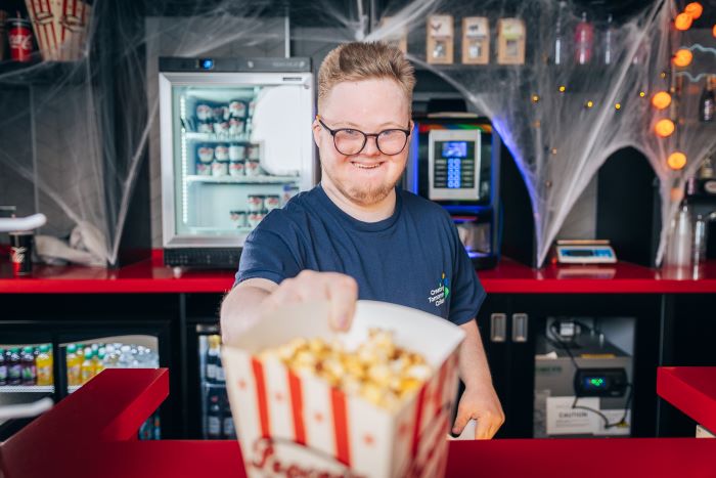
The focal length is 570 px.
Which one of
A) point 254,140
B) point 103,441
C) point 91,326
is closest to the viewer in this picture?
point 103,441

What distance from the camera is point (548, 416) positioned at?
264 centimetres

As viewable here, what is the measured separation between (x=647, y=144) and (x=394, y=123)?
6.24 ft

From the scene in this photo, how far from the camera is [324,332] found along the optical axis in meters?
0.64

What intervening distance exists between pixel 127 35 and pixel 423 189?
1.60m

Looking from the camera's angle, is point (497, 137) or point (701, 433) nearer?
point (701, 433)

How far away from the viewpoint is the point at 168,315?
2.52 m

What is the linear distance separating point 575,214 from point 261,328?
313cm

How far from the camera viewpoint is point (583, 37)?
8.59 feet

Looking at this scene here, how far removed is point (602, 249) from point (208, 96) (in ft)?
7.36

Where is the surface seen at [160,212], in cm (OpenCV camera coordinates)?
(-115, -15, 331)

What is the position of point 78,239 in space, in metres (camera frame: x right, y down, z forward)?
(-1.39, 0.00, 2.82)

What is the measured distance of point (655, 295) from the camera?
2562 millimetres

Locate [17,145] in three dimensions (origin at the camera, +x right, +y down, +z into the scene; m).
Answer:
(-1.93, -0.53, 3.22)

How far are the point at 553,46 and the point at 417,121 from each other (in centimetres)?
71

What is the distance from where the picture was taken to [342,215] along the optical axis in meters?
1.41

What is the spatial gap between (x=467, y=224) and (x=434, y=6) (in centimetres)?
103

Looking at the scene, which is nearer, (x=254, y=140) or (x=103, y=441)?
(x=103, y=441)

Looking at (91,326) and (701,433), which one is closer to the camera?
(701,433)

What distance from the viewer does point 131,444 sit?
92cm

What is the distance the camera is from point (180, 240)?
8.96ft

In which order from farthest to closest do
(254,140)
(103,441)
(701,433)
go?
(254,140)
(701,433)
(103,441)

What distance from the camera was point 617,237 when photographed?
10.3 feet
